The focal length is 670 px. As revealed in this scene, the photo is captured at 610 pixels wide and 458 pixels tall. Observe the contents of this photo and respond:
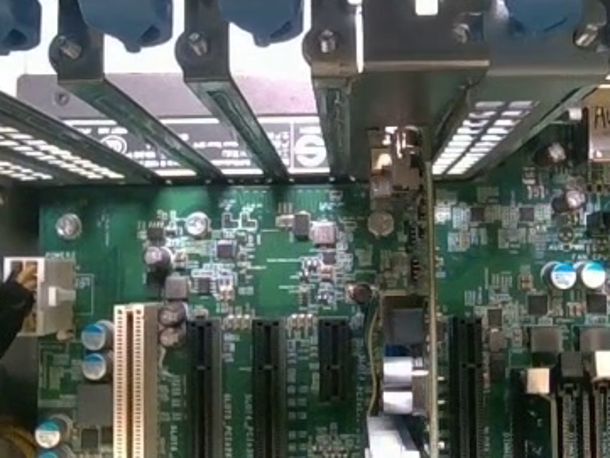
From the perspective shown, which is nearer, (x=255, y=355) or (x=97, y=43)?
(x=97, y=43)

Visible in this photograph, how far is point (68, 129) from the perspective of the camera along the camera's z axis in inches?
5.77

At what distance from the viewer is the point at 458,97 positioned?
0.117 meters

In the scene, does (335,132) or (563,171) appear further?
(563,171)

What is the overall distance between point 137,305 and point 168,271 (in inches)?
0.68

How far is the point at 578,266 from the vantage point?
0.664 feet

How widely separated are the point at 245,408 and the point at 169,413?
0.080 feet

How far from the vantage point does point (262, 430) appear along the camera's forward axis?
0.687ft

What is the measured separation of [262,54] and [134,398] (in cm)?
13.3

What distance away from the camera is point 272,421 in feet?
0.687

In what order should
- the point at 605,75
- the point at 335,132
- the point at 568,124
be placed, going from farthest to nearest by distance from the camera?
1. the point at 568,124
2. the point at 335,132
3. the point at 605,75

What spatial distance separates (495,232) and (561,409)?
0.058 meters

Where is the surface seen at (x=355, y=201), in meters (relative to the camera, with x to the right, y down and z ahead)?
(0.017, -0.009, 0.215)

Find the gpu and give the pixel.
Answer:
[406, 367]

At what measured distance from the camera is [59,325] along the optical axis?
0.207 metres

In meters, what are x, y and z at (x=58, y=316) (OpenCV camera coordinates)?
(-0.075, 0.027, 0.205)

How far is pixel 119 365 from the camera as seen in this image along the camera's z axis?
0.204 meters

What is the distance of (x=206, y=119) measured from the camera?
0.143m
